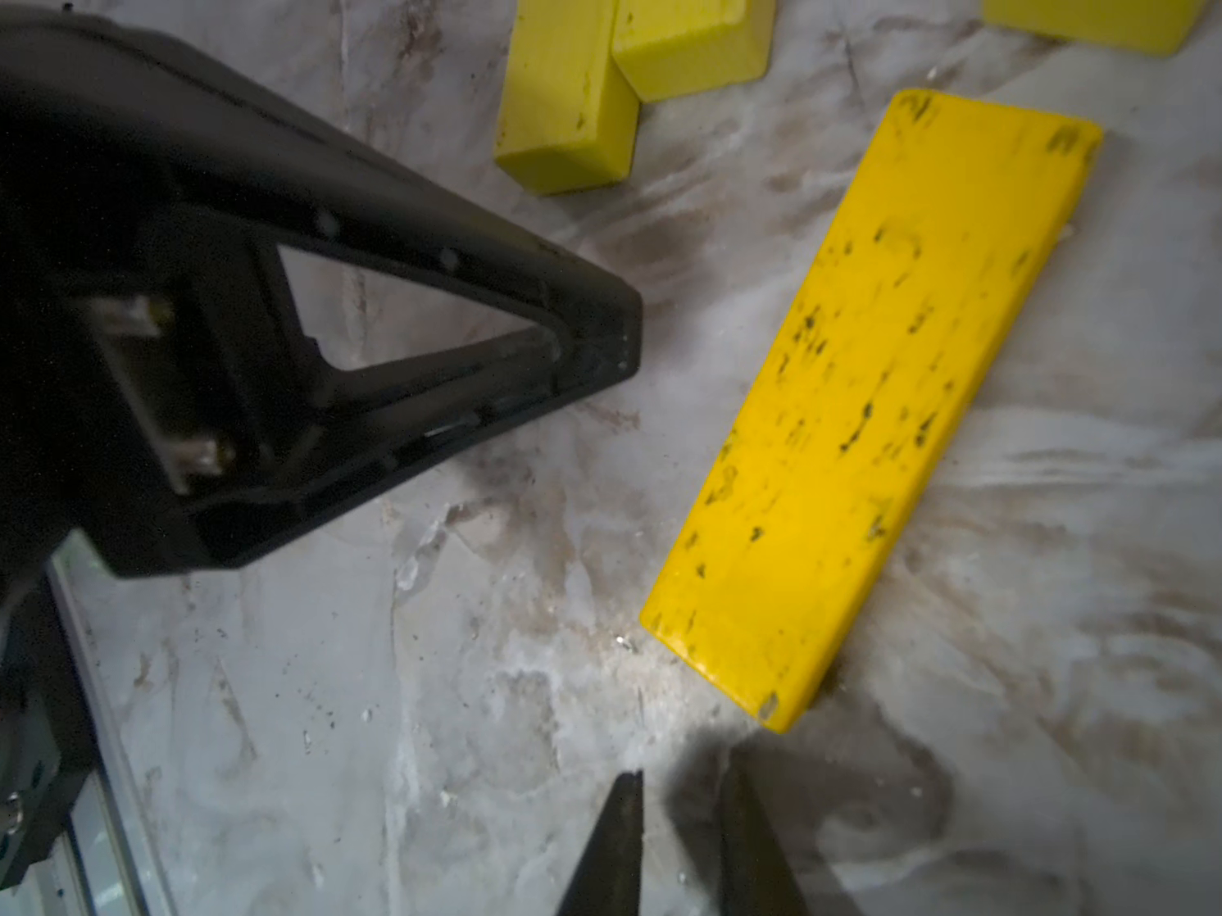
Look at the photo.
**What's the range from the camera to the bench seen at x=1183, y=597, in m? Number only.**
0.074

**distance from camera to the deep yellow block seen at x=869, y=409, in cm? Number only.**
8.1

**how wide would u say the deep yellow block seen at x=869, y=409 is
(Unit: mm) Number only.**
30

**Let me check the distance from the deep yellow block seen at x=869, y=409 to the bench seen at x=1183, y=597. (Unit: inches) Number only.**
1.9

